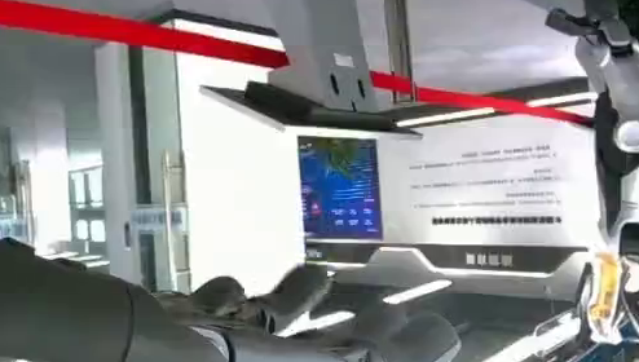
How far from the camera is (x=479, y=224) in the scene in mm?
7650

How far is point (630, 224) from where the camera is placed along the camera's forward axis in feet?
4.772

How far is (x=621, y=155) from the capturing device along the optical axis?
4.913ft

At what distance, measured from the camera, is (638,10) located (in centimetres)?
157.1

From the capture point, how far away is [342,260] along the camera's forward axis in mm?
9181

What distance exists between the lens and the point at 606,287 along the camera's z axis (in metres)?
1.697

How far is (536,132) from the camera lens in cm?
711.7

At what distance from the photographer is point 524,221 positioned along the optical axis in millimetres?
7262
